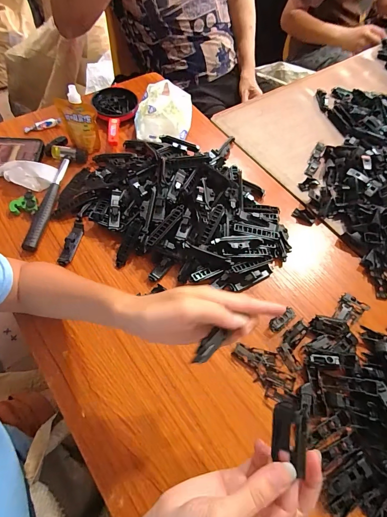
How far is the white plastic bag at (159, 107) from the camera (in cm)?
59.0
